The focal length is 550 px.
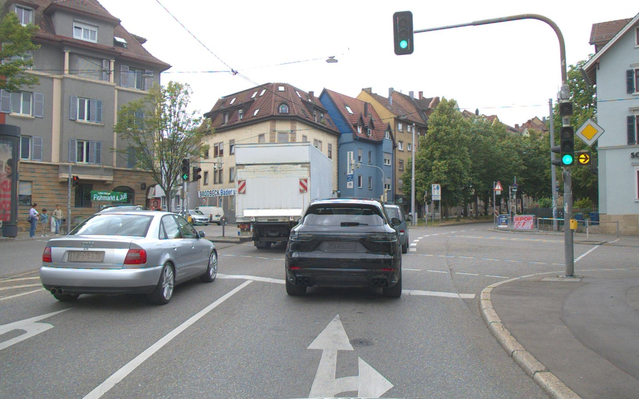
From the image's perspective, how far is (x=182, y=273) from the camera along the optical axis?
8.93 m

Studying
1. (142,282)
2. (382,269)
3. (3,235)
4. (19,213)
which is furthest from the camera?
(19,213)

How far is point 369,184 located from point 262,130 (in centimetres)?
1775

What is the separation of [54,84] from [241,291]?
3989 cm

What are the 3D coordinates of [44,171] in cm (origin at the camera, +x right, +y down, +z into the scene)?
(-2120, -209, 4225)

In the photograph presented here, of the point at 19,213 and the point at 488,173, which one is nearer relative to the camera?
the point at 19,213

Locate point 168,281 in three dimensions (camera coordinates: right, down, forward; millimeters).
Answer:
(-2292, 1182, 8298)

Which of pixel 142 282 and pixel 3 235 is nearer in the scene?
pixel 142 282

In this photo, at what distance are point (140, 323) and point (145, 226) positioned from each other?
160cm

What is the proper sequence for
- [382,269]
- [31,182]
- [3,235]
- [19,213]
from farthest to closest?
[31,182] > [19,213] > [3,235] > [382,269]

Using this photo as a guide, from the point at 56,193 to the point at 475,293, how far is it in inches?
1595

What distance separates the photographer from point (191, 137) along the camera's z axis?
46018mm

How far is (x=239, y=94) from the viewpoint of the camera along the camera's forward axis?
70.8m

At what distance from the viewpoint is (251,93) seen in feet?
223

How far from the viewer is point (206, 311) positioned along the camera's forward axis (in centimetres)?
770

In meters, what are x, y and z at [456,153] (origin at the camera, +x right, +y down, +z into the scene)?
(14.50, -4.60, 57.40)

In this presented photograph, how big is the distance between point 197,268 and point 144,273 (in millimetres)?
2201

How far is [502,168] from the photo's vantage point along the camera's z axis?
214 feet

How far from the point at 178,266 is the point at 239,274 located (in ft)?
11.9

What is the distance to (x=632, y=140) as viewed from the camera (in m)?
36.2

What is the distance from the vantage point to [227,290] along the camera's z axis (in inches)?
383

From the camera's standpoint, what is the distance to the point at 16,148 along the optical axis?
971 inches

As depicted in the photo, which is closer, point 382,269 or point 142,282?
point 142,282
